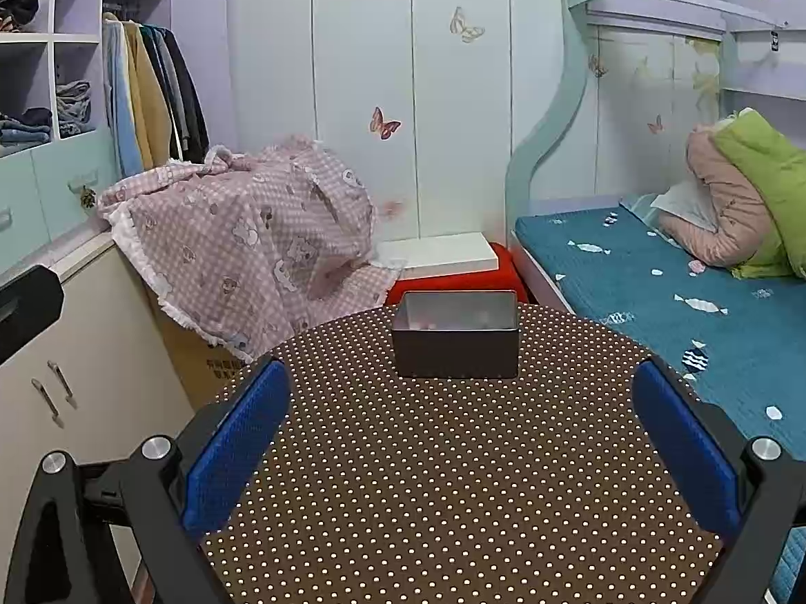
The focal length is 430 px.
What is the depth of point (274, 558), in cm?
24.7
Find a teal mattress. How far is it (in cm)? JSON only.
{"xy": [771, 343], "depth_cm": 86.7}
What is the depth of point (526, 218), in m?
1.828
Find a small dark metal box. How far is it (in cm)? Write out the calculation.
Pixel: (456, 343)
Opposite edges: (392, 334), (520, 334)
Apparent span = 520 − 392 = 128 px
Physical span ≈ 14.1 cm
Distance from the camera = focal length × physical span / apparent span = 430 × 14.1 / 128 = 47.4 cm
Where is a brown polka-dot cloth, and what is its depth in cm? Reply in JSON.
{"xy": [461, 514], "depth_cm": 30.1}
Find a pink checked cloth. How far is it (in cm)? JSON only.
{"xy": [253, 238], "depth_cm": 94.0}
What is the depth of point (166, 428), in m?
0.973
